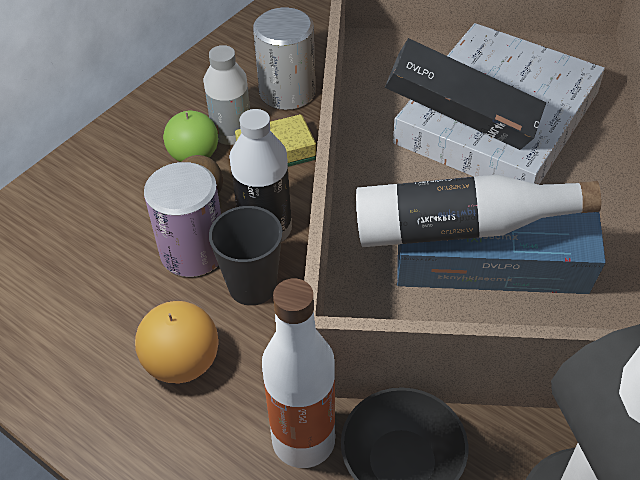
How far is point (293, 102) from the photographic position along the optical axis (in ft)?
3.624

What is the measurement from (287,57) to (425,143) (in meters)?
0.197

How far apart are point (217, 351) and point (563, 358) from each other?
13.44 inches

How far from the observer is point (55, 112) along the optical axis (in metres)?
1.143

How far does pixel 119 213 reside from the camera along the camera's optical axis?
1.009 metres

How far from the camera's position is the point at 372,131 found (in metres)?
1.085

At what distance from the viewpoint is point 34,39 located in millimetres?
1057

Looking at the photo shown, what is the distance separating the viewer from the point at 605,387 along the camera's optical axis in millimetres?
589

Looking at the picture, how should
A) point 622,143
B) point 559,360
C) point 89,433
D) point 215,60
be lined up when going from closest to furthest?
point 559,360 → point 89,433 → point 215,60 → point 622,143

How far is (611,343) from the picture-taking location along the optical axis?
0.601 meters

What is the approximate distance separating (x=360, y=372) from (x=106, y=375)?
26.0cm

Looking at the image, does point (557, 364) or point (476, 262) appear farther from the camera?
point (476, 262)

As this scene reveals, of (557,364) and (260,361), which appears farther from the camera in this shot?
(260,361)

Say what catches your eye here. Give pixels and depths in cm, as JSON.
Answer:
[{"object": "bowl", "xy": [404, 438], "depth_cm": 81.5}, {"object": "box", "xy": [523, 72], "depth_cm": 108.7}]

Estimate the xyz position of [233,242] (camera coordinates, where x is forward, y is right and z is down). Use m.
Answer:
(0.916, -0.091, 0.003)

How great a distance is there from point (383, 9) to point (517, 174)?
0.346 metres

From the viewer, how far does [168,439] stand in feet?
2.702

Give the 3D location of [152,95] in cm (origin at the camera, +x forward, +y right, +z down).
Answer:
(114.2, -22.1, -19.0)
